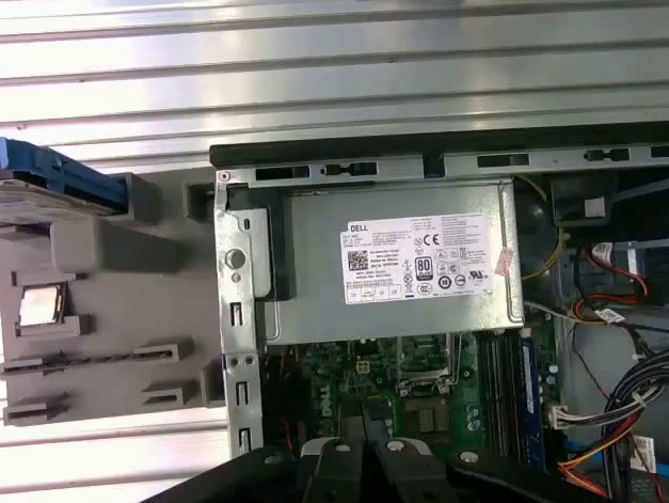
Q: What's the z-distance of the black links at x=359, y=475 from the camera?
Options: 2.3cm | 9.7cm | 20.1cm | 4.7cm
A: 9.7cm
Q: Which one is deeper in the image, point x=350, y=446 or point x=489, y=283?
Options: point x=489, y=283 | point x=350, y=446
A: point x=489, y=283
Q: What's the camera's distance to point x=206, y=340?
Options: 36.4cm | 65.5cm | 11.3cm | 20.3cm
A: 36.4cm
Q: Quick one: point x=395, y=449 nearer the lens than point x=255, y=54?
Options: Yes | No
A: Yes
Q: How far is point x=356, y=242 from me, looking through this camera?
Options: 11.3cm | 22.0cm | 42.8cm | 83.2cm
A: 22.0cm
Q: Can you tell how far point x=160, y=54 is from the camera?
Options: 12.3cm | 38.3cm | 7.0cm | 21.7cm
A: 38.3cm
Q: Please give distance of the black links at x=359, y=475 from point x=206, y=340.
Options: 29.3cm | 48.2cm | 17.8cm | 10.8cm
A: 29.3cm
